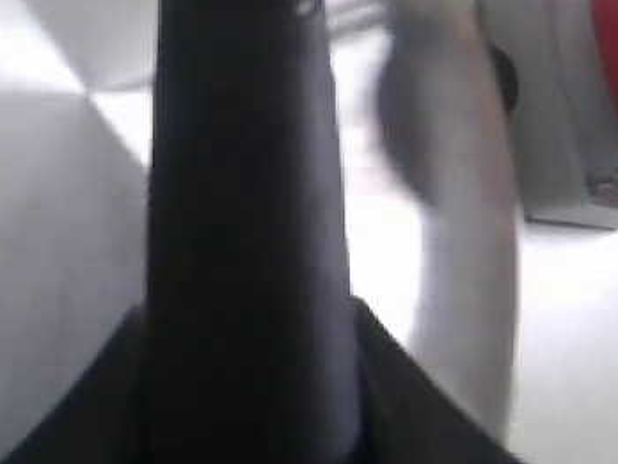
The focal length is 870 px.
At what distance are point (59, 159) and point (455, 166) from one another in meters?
0.121

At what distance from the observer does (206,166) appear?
85mm

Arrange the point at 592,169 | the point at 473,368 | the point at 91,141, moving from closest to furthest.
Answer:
the point at 91,141, the point at 473,368, the point at 592,169

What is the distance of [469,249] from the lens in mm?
246

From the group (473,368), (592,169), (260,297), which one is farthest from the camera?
(592,169)

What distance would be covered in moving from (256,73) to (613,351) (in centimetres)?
25.7

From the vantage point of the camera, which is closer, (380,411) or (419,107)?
(380,411)

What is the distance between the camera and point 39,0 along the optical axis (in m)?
0.171

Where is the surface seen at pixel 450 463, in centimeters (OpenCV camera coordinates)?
(1.2, 1.9, 8.0)

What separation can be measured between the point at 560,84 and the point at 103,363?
0.202m

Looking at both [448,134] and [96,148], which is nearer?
[96,148]

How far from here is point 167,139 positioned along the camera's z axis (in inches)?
3.45

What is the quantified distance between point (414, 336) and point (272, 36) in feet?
0.501

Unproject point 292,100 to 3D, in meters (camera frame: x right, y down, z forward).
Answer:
(-0.002, -0.013, 0.088)

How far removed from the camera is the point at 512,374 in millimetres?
237

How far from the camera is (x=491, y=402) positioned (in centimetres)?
23.2

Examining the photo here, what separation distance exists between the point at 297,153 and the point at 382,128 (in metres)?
0.154

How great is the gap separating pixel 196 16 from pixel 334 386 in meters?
0.039

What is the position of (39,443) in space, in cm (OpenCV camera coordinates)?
(-2.4, 1.9, 7.9)

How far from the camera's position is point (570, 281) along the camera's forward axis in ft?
0.994

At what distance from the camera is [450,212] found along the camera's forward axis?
0.808 feet

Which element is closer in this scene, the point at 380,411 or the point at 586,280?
the point at 380,411

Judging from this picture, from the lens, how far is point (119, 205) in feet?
0.584
